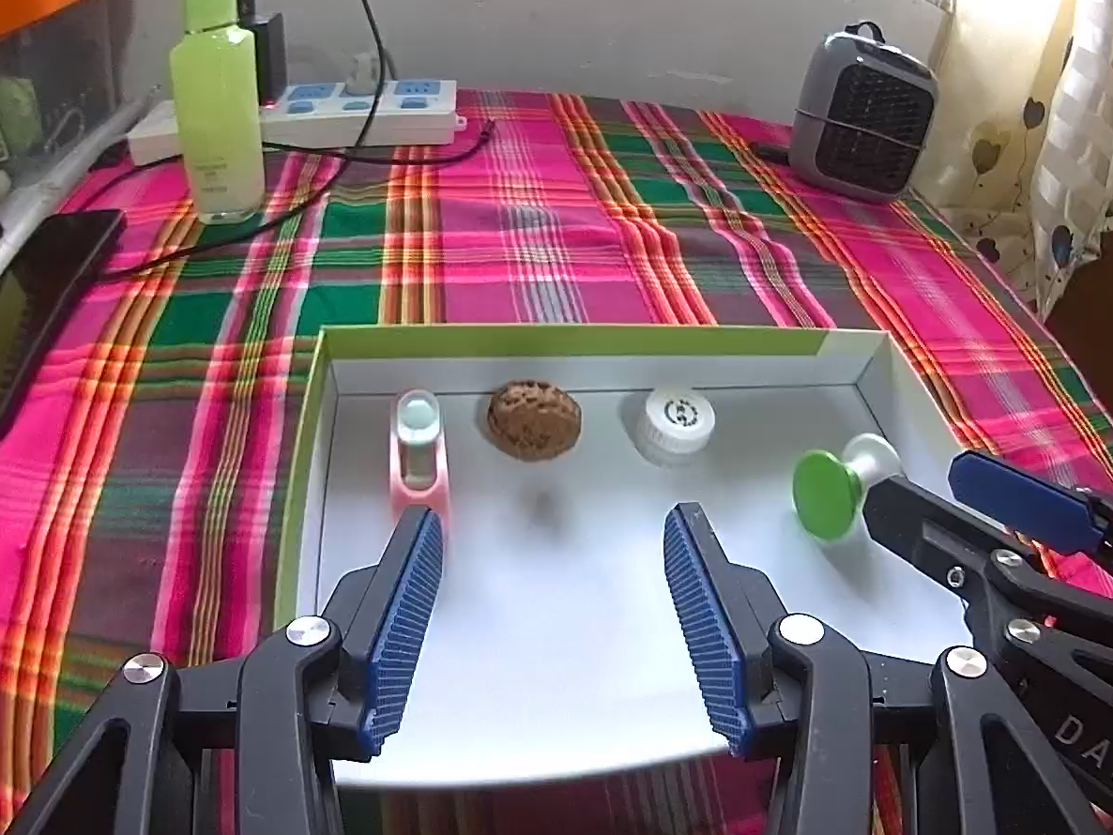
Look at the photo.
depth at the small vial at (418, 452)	177mm.
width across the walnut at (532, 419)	33mm.
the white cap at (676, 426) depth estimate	199mm.
